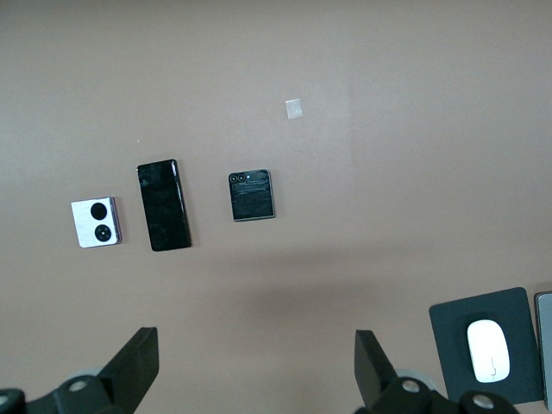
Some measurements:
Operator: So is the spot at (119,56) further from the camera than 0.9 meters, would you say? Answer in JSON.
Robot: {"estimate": false}
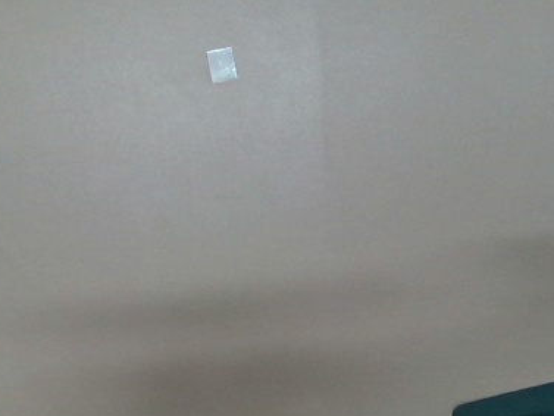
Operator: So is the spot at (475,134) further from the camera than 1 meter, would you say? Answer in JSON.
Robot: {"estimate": false}
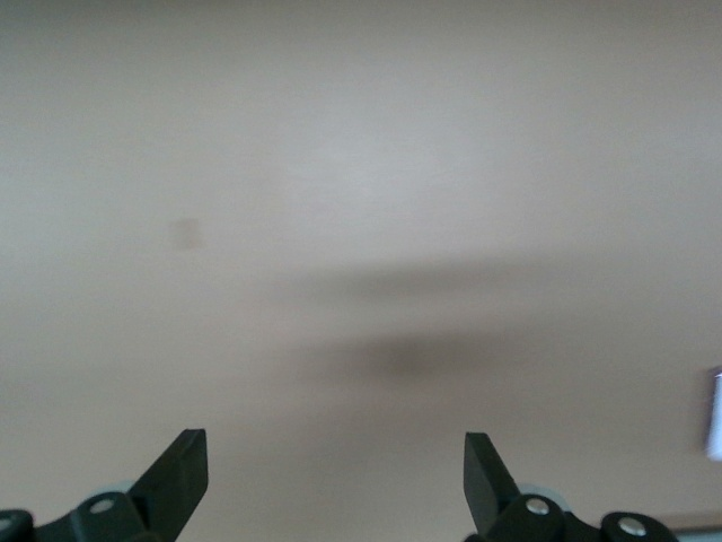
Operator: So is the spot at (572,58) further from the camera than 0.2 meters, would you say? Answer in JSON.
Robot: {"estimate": true}
